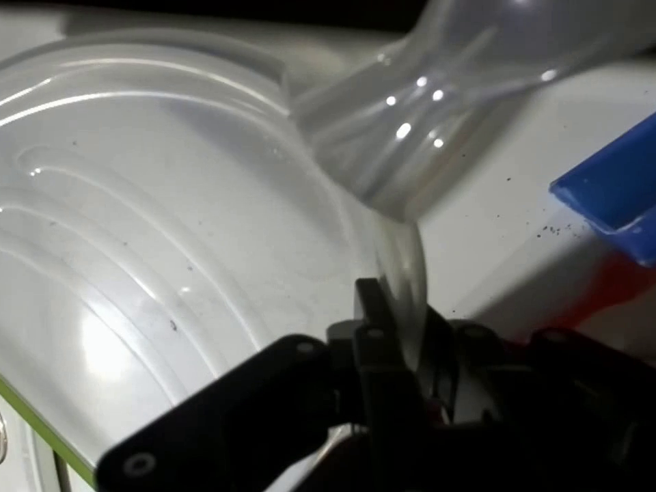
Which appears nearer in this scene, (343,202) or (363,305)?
(363,305)

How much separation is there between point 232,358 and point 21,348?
9.4cm

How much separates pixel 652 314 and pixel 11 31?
0.42m

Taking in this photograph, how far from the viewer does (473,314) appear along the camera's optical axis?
335 mm

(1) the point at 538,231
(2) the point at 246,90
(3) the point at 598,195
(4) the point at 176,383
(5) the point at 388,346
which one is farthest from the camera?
(1) the point at 538,231

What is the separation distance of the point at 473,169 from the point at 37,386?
0.832 ft

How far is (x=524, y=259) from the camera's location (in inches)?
12.66

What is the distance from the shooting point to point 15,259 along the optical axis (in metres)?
0.21

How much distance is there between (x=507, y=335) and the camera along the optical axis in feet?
1.12

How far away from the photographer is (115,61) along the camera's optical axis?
0.19m

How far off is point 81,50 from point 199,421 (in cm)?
16.2

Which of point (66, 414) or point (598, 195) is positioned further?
point (598, 195)

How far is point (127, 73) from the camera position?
0.19m

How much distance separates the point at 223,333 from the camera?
8.10 inches

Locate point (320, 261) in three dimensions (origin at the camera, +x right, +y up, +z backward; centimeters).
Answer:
(-0.3, -0.6, -19.5)

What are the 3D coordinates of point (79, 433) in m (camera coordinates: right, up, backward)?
(-0.108, -0.082, -0.212)

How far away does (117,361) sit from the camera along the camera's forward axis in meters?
0.21

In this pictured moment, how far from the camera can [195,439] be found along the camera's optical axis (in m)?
0.09

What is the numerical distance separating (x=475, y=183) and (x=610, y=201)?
70mm

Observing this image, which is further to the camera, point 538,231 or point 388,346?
point 538,231

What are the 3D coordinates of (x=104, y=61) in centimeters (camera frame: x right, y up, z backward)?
(-8.6, 7.1, -18.8)

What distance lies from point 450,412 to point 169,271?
128 millimetres

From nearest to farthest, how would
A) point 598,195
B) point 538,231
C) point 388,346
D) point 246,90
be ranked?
point 388,346
point 246,90
point 598,195
point 538,231
